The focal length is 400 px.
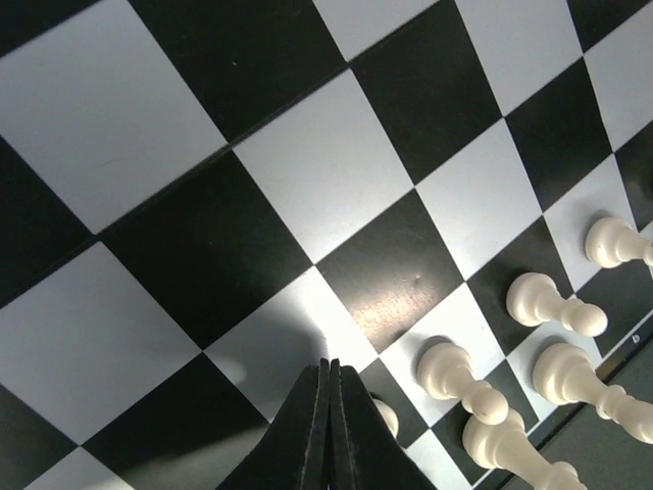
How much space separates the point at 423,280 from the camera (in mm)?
105

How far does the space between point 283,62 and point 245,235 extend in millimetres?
37

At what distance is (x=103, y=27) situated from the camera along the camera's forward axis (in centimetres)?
7.1

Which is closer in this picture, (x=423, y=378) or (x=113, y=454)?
(x=113, y=454)

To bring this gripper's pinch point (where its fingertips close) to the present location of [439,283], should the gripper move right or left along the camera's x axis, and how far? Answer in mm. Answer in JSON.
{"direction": "right", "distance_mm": 29}

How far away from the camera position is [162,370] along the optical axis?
0.283 ft

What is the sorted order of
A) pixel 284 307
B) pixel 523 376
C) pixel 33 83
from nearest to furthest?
pixel 33 83, pixel 284 307, pixel 523 376

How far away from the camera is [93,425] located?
84 millimetres

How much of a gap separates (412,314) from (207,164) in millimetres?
63

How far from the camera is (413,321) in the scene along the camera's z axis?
0.349 ft

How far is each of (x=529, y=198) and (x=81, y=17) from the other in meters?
0.112

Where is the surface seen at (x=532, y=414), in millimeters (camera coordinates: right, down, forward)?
(67, 55, 130)

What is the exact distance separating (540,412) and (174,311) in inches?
4.74

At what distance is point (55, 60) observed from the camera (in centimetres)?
6.9

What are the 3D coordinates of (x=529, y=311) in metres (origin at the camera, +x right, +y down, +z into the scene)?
(0.056, 0.018, 0.111)

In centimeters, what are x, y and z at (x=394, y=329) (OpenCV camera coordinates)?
(1.7, 2.1, 10.5)

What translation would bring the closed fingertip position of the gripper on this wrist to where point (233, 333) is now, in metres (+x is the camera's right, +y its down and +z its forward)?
(-0.022, -0.014, -0.006)

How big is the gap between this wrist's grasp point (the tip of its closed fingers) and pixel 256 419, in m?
0.020

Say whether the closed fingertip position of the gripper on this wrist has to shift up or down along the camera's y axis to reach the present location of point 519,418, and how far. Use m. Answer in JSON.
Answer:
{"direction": "down", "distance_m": 0.018}

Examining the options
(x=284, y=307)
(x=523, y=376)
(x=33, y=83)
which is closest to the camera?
(x=33, y=83)

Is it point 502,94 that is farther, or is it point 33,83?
point 502,94

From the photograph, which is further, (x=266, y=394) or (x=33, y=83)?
(x=266, y=394)

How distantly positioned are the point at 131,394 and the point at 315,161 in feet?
0.210

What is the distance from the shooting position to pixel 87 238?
0.250 feet

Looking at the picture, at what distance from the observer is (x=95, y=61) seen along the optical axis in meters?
0.071

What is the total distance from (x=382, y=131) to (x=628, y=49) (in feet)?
0.271

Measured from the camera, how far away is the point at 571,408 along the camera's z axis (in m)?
0.138
